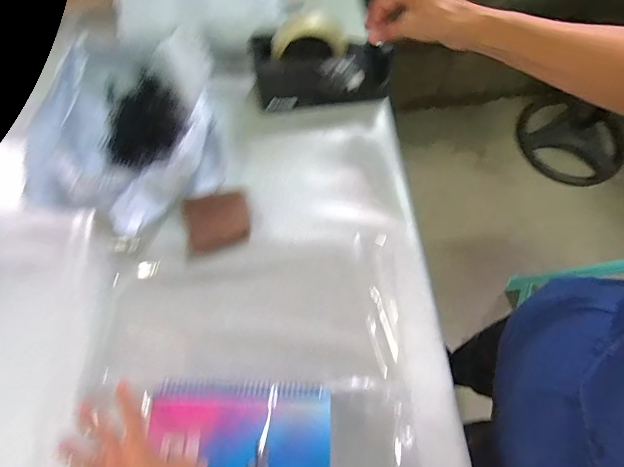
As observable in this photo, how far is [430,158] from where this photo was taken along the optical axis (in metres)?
1.536

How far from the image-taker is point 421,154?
1533 mm

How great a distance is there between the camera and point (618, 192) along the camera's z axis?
142.9 centimetres

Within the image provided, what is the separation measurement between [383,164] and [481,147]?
1.146 metres

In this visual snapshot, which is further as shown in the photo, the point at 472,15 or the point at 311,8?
the point at 311,8

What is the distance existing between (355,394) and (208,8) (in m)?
0.585

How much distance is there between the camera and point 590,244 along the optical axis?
144.3cm

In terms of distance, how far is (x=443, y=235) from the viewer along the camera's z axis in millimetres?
1495

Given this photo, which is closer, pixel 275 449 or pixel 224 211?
pixel 275 449

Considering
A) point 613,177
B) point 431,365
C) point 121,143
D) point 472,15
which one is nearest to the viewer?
point 472,15

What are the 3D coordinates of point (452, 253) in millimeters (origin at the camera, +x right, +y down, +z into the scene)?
(567, 81, 1475)

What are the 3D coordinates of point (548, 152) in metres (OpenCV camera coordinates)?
(0.978, -0.335, 1.510)

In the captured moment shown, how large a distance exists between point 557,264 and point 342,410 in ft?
4.521

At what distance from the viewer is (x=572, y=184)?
1.475 meters

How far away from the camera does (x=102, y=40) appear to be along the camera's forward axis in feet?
1.832

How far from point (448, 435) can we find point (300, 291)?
0.816 ft

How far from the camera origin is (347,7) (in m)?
0.714

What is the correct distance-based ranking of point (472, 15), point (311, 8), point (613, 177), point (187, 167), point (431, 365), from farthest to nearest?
1. point (613, 177)
2. point (311, 8)
3. point (187, 167)
4. point (431, 365)
5. point (472, 15)

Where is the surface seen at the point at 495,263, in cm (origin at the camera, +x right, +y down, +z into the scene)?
(73.2, 12.1, 145.8)

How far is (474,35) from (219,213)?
379mm

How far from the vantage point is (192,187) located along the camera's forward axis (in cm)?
51.8

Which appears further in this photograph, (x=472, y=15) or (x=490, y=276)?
(x=490, y=276)

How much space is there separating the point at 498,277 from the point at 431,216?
13.68 inches
